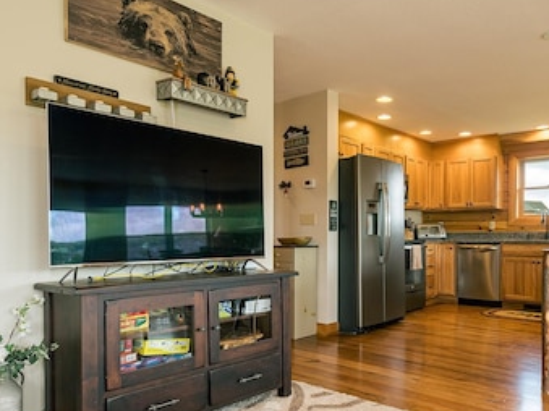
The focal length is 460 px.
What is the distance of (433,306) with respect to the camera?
247 inches

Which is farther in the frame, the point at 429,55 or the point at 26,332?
the point at 429,55

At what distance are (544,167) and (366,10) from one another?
4.83 m

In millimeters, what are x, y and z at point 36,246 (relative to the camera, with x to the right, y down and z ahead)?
(-1142, 209, 2357)

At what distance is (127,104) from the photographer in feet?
8.81

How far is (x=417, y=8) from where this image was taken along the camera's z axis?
302 cm

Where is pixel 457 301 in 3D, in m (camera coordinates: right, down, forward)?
(2.77, 1.45, 6.51)

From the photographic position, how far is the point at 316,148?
4.81 metres

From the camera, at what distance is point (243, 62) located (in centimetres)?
336

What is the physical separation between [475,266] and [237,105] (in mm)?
4742

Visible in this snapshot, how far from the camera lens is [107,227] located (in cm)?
231

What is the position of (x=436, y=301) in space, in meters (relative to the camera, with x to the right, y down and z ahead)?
(2.46, 1.46, 6.57)

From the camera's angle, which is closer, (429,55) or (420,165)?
(429,55)

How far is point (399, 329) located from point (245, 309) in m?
2.72

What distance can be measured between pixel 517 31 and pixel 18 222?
3430 millimetres

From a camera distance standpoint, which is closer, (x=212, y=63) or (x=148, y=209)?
(x=148, y=209)

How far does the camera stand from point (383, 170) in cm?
499

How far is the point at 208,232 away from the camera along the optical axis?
107 inches

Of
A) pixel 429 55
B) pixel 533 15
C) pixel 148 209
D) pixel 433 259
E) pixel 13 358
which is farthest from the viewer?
pixel 433 259

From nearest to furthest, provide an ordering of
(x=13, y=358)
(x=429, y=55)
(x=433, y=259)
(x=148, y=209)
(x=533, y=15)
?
(x=13, y=358) → (x=148, y=209) → (x=533, y=15) → (x=429, y=55) → (x=433, y=259)

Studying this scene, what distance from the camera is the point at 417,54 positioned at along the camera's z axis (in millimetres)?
3762

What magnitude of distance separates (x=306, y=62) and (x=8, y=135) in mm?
2489

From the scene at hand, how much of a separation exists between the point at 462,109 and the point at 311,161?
2.04 m
